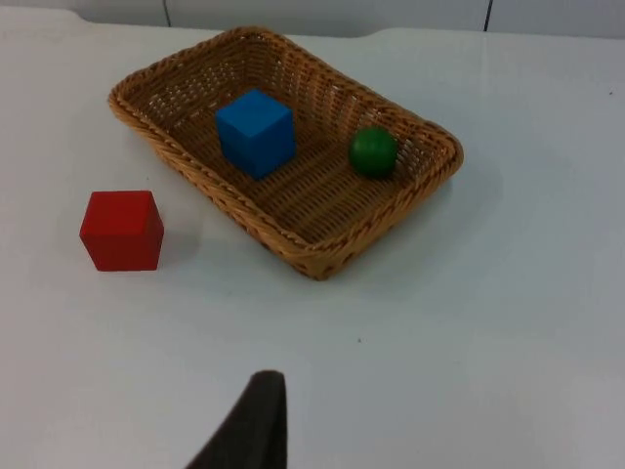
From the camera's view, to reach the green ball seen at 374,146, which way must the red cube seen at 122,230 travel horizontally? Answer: Right.
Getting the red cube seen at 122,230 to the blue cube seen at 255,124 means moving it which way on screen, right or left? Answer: Right.
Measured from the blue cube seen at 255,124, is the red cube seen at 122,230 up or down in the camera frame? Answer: Down.
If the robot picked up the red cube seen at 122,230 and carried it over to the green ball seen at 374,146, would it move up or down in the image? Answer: Up.
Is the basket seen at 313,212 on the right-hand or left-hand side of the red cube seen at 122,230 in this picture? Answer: Right.
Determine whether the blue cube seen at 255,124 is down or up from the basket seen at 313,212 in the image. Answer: Up.
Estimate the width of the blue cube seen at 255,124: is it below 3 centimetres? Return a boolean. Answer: False
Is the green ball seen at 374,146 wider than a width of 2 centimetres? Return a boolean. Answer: True
